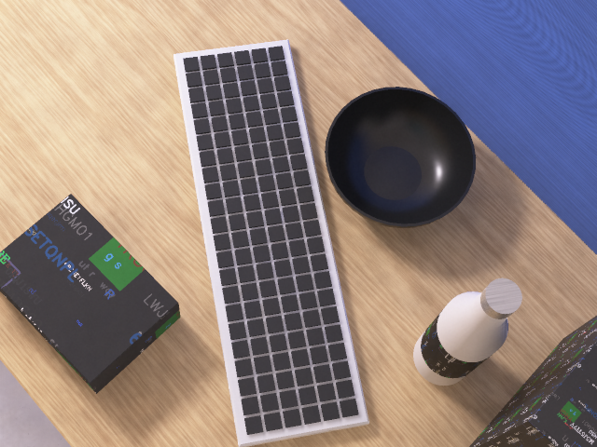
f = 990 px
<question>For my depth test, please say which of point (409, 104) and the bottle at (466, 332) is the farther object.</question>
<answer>point (409, 104)</answer>
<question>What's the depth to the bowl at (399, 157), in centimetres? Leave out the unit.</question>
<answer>107.9</answer>
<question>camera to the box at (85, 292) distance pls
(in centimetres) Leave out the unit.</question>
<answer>94.8</answer>
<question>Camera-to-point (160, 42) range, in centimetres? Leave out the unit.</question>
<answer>110.9</answer>
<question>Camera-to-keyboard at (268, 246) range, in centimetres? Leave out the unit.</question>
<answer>101.9</answer>
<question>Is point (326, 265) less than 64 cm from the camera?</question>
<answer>no</answer>
